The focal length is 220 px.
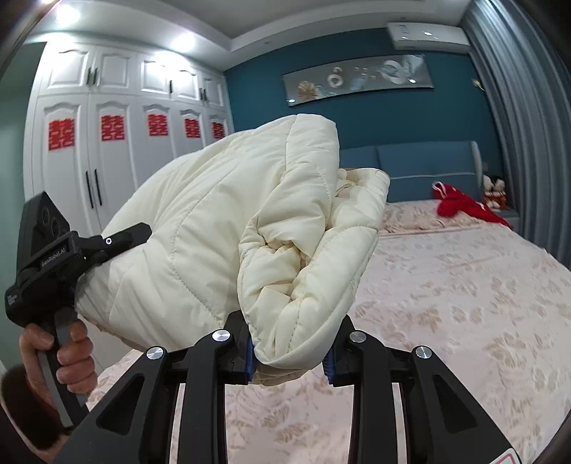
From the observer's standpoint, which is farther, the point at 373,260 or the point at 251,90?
the point at 251,90

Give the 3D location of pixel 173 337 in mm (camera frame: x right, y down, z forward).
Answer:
(-62, 54, 102)

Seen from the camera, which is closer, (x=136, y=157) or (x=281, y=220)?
(x=281, y=220)

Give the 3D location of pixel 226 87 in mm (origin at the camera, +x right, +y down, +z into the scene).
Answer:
(-708, -1771, 2057)

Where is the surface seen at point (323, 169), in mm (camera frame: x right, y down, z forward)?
(19, -37, 112)

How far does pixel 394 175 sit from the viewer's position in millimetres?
1595

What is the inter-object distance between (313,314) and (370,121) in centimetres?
203.6

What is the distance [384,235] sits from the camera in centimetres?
129.9

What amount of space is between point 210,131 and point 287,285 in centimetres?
216.8

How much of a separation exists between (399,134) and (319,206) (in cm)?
196.8

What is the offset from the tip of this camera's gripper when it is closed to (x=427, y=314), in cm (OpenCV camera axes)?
(41.8, 18.7, 40.9)

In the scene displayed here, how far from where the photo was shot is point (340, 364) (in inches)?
2.71

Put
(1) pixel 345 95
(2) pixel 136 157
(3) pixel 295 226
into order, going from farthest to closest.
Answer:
(1) pixel 345 95 → (2) pixel 136 157 → (3) pixel 295 226

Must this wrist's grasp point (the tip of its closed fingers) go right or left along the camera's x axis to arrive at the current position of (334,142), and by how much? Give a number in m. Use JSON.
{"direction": "right", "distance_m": 0.028}

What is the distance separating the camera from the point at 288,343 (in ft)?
0.242

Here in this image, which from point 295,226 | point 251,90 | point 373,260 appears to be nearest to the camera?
point 295,226

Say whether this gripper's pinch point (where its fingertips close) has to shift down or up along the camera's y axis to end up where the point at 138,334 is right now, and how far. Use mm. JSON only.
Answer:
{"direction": "down", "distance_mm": 27}

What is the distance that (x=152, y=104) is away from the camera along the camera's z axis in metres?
1.193

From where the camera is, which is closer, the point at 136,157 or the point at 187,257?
the point at 187,257

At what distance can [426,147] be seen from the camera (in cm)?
146.1

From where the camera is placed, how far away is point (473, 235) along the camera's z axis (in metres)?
0.977

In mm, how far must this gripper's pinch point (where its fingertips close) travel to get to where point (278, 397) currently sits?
395

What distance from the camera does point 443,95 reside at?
4.305ft

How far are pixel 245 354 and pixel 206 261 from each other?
0.056 m

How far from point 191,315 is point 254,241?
0.052 metres

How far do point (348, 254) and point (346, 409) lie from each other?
16.39 inches

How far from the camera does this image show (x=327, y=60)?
5.296 feet
